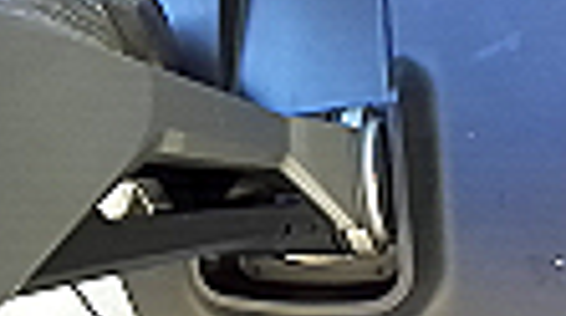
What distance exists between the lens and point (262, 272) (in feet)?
1.579

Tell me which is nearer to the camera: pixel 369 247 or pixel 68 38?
pixel 68 38

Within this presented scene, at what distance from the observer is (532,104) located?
36.0 centimetres

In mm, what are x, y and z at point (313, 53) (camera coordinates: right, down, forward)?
(32, -109, 486)

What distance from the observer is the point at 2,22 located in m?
0.123

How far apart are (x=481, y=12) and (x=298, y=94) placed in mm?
183

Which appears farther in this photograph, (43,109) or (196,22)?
(196,22)

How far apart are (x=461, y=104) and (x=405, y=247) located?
0.409 ft

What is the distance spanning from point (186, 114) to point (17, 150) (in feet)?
0.254

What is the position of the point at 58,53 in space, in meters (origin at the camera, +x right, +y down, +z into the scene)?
(-0.066, -0.031, 0.136)

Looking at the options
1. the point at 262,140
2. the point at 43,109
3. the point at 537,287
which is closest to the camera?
the point at 43,109

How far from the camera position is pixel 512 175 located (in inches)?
14.08

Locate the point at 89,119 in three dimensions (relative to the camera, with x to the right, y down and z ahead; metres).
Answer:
(-0.062, -0.012, 0.146)

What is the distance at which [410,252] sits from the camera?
36.9cm

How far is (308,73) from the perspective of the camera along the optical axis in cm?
48.1

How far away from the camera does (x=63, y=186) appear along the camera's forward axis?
138mm

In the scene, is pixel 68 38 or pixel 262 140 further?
pixel 262 140

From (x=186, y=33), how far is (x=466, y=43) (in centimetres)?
30.5

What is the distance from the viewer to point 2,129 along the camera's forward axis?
0.119m

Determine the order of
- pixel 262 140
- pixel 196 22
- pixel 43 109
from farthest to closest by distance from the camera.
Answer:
pixel 196 22 → pixel 262 140 → pixel 43 109

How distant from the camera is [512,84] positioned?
1.206ft

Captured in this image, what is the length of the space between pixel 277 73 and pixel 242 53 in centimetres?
5.5

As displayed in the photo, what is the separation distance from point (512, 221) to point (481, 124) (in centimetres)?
7.9
